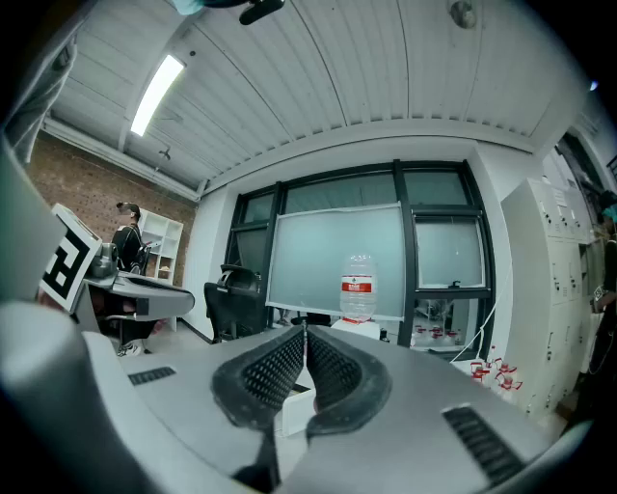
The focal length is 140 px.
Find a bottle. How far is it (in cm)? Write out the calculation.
Pixel: (359, 280)
Edges: (341, 288), (376, 288)
Size in pixels = 376 − 341 = 35 px
Physical size ≈ 21.3 cm
Depth = focal length × physical size ÷ size in pixels = 140 × 21.3 ÷ 35 = 85.2 cm
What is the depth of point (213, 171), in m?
2.17
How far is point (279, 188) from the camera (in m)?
2.05
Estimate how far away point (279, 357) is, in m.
0.07
